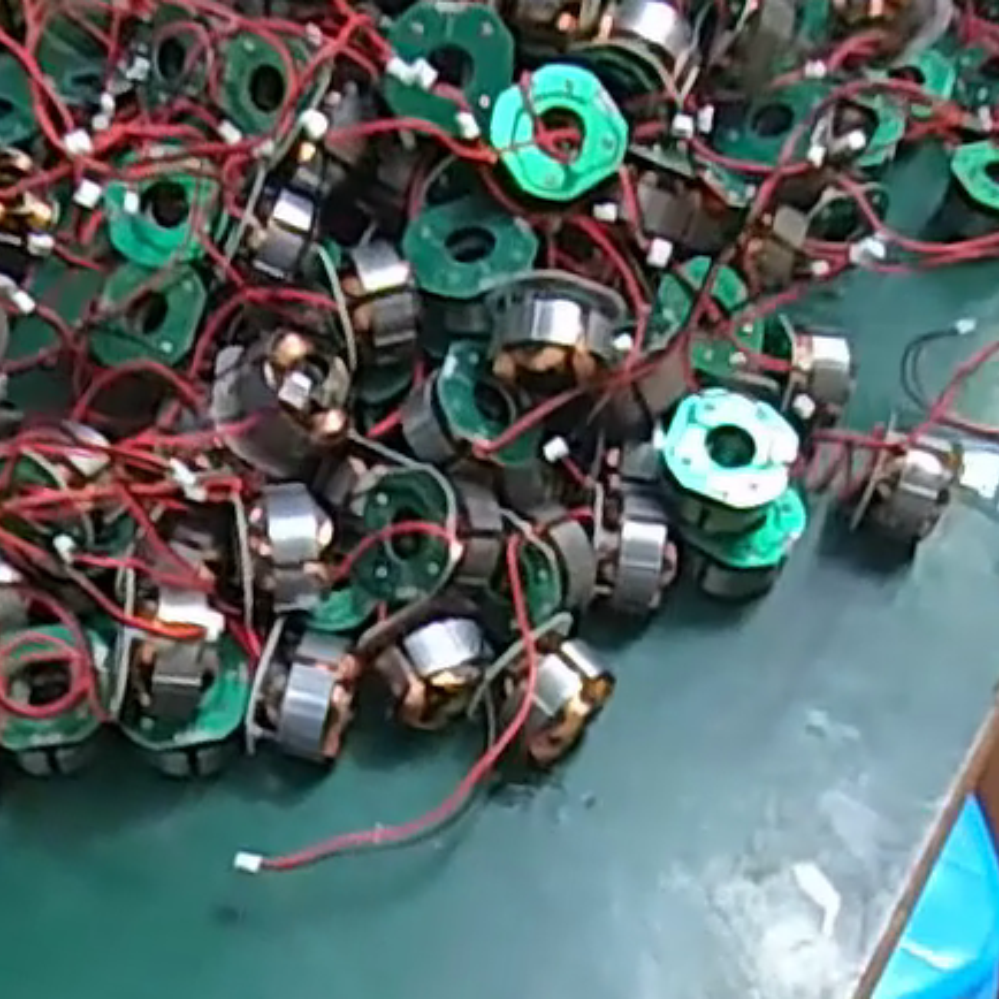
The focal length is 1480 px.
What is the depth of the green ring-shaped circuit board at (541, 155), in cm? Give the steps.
Edge pixels: (524, 75), (595, 188)
Physical span ≈ 3.2 cm
Span in the image = √((595 − 524)² + (188 − 75)²) = 133 px
Distance = focal length × physical span ÷ span in the image = 1480 × 3.2 ÷ 133 = 35.6 cm
